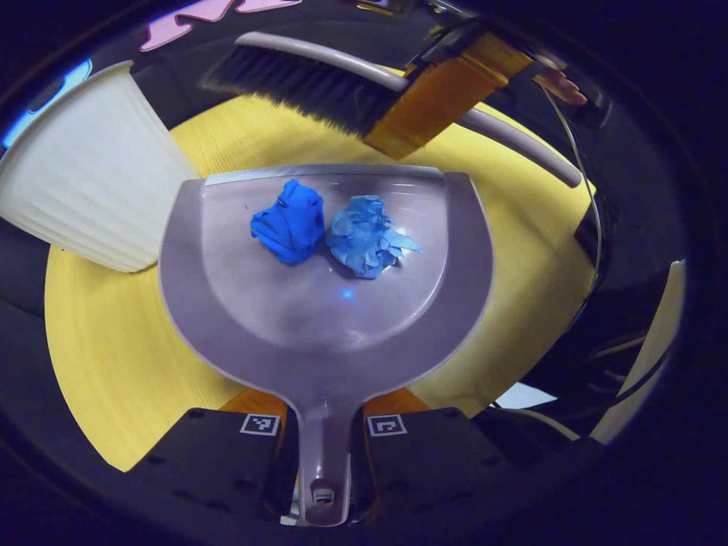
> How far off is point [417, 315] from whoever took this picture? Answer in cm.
Point [417, 315] sits about 15.4 cm away.
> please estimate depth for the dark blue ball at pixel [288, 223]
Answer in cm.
Around 13.9 cm.
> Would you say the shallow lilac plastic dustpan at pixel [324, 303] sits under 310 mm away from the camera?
yep
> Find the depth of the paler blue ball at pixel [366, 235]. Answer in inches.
Depth: 5.9 in.
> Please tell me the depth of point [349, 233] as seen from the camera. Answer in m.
Roughly 0.148 m.
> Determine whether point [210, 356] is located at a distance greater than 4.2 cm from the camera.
yep
